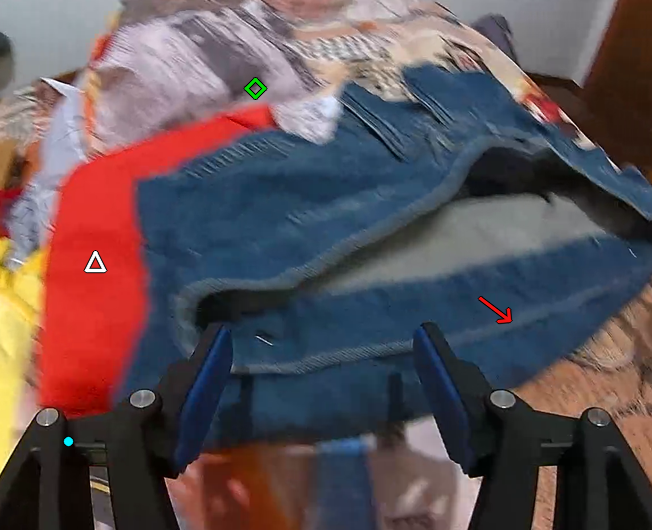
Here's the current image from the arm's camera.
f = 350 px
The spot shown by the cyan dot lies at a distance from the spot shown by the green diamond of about 17.0 in.
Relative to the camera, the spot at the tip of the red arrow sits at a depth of 7.4 in.
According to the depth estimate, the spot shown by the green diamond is 15.6 in from the camera.
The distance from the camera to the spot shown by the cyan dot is 2.2 in.
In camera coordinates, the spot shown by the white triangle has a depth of 8.6 in.
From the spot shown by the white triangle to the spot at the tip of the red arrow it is 11.1 in.
